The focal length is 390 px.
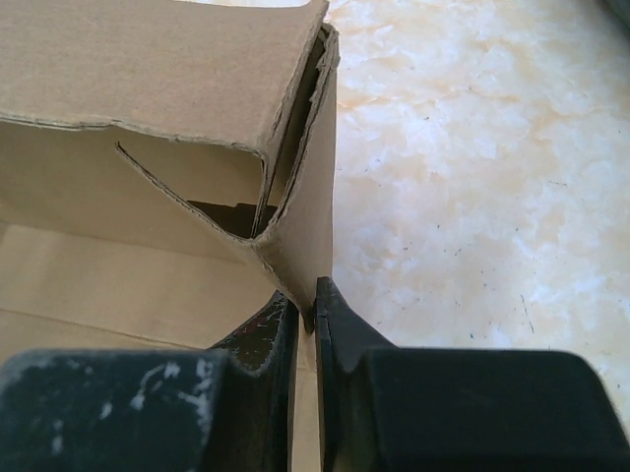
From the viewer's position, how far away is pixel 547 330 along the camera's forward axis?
23.7 cm

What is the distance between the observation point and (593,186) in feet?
0.885

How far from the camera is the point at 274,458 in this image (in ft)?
0.221

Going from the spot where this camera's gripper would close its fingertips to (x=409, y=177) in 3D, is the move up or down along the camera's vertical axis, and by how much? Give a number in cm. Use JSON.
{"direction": "up", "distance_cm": 6.5}

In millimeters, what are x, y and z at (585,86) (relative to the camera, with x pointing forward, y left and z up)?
(300, -213, 121)

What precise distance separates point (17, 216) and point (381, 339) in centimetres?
29.2

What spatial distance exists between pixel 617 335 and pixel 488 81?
0.675 ft

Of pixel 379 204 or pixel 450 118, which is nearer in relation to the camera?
pixel 379 204

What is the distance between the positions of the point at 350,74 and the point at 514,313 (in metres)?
0.220

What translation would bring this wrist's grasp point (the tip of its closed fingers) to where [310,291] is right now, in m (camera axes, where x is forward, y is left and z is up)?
(-0.023, -0.002, 0.003)

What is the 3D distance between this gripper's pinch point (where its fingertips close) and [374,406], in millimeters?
115

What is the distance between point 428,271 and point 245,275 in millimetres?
122

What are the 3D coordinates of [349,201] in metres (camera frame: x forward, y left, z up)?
(0.276, -0.025, 0.027)

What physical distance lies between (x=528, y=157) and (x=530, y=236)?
63 mm

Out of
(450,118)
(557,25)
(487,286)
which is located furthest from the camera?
(557,25)

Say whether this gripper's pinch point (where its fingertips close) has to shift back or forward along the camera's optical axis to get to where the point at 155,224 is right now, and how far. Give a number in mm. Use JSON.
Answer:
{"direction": "forward", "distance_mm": 86}

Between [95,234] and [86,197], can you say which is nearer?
[86,197]

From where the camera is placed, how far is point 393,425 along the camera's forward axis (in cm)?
3.0

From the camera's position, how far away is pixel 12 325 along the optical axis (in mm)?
257

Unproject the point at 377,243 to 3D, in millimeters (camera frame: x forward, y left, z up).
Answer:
(264, -43, -3)

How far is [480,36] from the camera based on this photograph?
324 millimetres

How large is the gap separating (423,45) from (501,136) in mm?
105

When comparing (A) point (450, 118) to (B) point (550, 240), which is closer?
(B) point (550, 240)

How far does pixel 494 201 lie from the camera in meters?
0.270

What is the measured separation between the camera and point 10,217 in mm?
275

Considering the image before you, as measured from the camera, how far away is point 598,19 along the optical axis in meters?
0.323

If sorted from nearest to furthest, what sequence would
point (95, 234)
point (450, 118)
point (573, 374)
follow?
point (573, 374) → point (95, 234) → point (450, 118)
